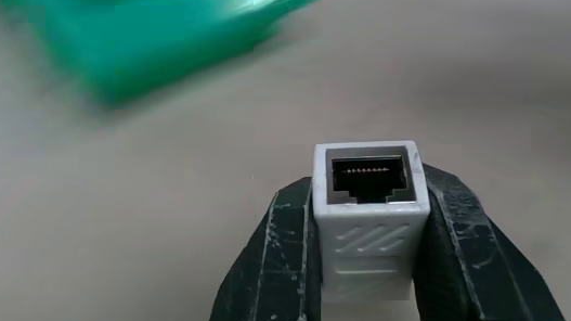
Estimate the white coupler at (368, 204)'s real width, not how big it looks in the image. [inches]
0.8 inches
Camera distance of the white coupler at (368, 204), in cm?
7.7 centimetres
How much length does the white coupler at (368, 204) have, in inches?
1.3 inches
